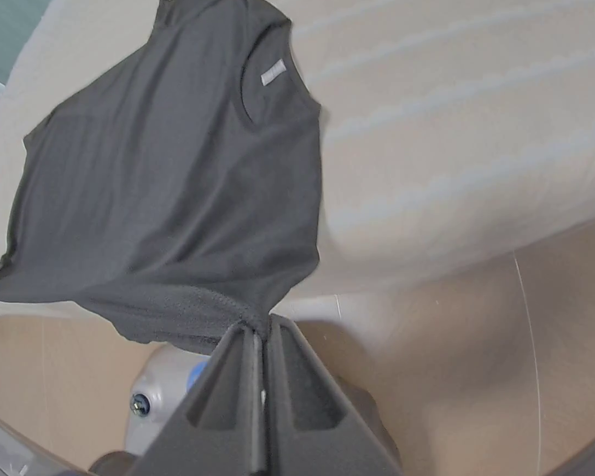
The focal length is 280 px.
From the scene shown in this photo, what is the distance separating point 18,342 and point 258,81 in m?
1.625

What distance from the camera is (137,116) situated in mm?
326

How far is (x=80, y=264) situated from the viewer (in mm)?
307

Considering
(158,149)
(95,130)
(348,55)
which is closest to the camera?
(348,55)

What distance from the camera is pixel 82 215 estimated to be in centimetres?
33.1

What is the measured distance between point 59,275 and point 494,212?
508 millimetres

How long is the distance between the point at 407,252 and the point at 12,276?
61.1 centimetres

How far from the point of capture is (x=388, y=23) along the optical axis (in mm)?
252

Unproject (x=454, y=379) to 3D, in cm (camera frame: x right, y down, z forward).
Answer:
(33.2, 30.8, 55.9)

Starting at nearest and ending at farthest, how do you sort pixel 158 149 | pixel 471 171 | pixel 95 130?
pixel 471 171, pixel 158 149, pixel 95 130

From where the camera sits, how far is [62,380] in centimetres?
84.1

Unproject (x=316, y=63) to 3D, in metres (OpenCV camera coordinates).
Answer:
(0.026, -0.186, 0.270)

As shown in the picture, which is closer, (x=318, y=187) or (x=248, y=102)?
(x=318, y=187)

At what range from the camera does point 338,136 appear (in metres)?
0.251

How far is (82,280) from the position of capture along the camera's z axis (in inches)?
11.79

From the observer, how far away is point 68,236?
331 mm

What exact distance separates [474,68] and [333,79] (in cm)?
14.2

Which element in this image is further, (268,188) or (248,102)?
(248,102)

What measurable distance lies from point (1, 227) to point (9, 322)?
112.5 cm

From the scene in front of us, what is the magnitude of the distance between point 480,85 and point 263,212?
234 mm

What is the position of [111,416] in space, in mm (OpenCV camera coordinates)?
(-571, 623, 760)

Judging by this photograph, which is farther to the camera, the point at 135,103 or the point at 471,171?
the point at 135,103

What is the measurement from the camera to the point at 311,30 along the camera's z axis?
278 mm
